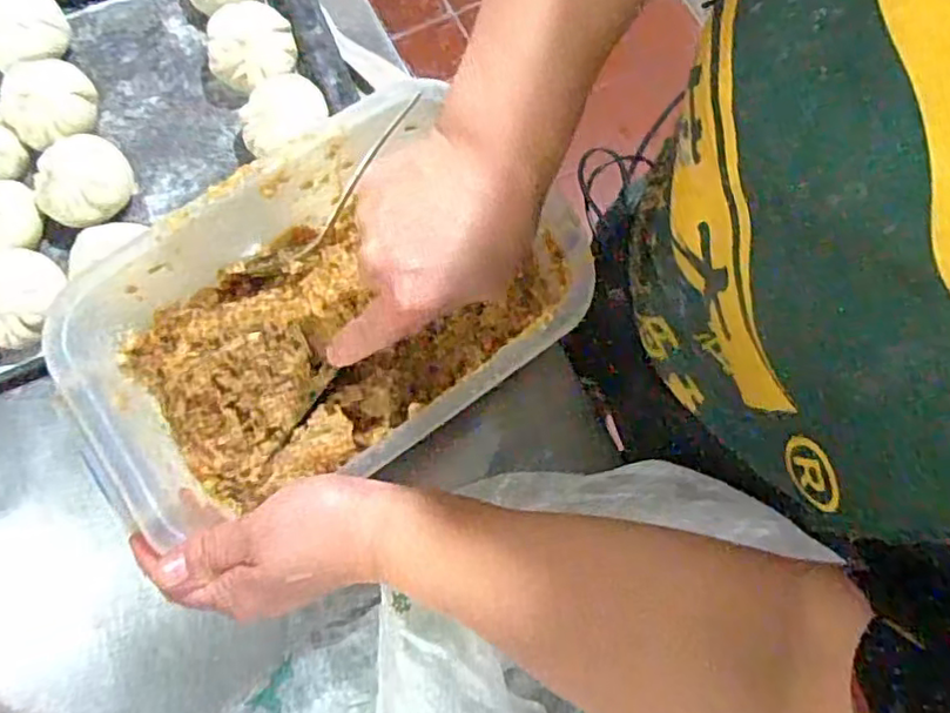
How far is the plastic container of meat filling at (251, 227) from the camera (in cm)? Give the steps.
Opposite edges: (98, 485), (561, 195)
Physical size ≈ 32.8 cm
Apparent size = √((561 − 98)² + (485 − 195)²) = 546 px
Focal length ≈ 720 px
Depth = focal length × physical size / apparent size = 720 × 32.8 / 546 = 43.3 cm
